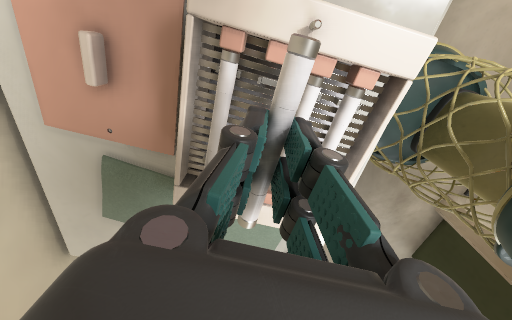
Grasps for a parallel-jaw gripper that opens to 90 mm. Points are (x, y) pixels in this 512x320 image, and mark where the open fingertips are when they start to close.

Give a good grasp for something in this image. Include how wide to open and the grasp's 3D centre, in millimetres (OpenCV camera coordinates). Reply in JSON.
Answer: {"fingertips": [[80, 56], [118, 57]], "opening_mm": 49, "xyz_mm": [-194, -128, 256]}

